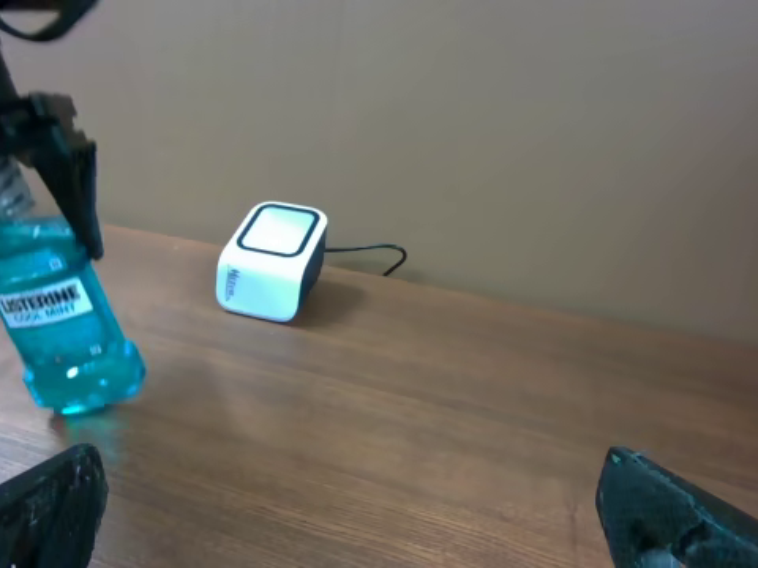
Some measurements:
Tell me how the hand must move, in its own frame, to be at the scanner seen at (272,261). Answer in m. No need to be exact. 0.08 m to the left, 0.12 m down, 0.40 m forward.
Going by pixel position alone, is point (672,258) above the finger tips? Yes.
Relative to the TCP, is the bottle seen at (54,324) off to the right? No.
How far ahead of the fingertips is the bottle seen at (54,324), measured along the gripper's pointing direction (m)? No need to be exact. 0.21 m.
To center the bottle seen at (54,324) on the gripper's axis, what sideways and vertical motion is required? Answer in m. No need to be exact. 0.19 m to the left, 0.09 m down.
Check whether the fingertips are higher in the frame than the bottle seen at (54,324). No.
